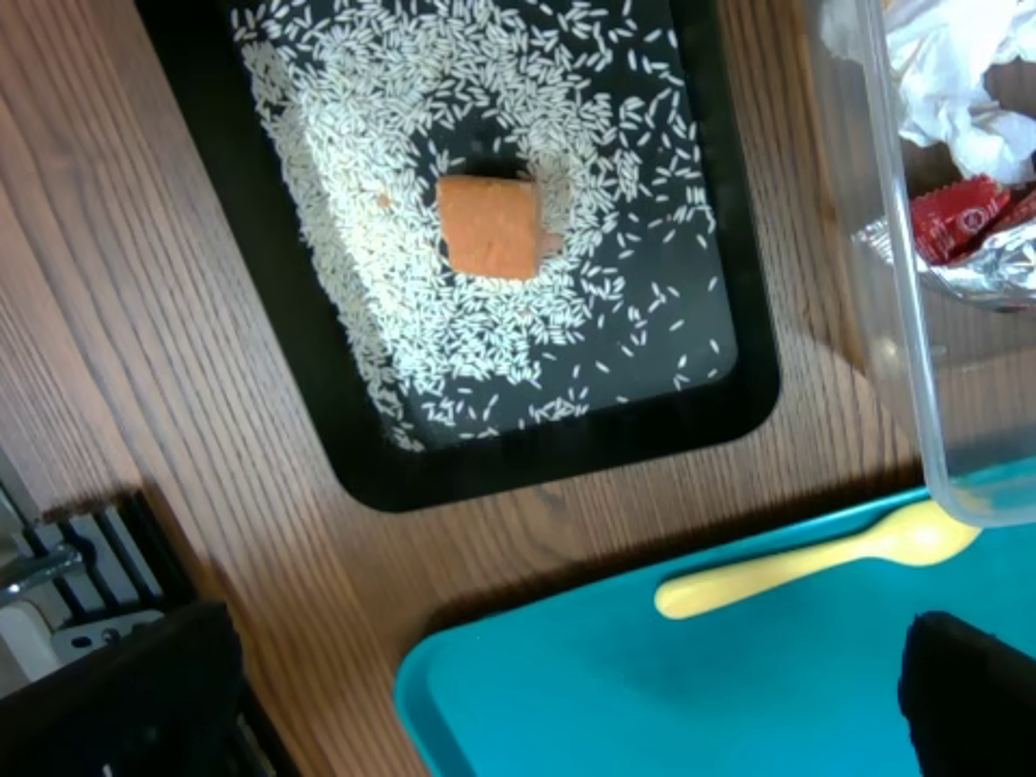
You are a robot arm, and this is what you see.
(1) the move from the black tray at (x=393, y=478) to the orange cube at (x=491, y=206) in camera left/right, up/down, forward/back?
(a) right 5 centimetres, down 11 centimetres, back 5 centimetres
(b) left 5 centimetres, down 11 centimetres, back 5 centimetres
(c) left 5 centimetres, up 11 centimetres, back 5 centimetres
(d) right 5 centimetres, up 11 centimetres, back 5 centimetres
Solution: d
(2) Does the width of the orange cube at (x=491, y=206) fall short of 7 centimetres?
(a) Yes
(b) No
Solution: a
